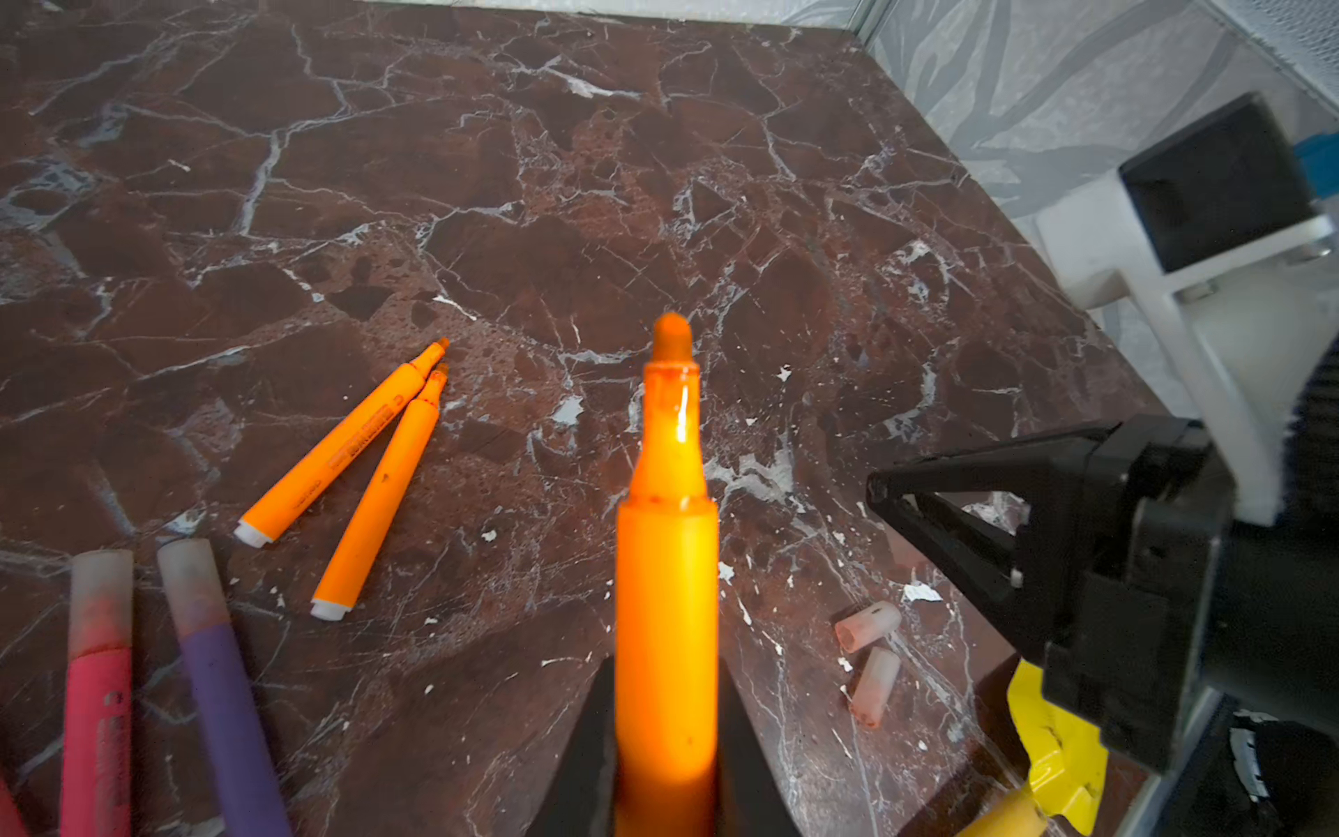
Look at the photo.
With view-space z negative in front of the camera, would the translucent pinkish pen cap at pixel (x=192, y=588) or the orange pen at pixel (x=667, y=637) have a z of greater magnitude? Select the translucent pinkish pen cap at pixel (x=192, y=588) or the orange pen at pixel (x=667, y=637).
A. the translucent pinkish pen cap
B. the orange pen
A
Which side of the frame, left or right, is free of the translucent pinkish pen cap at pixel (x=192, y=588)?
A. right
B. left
A
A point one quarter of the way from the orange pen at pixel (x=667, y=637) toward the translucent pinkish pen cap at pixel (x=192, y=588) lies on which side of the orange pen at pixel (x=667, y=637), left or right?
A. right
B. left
B
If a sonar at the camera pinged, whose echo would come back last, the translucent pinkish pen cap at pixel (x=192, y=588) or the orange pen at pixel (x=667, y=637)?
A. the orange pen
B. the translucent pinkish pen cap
B
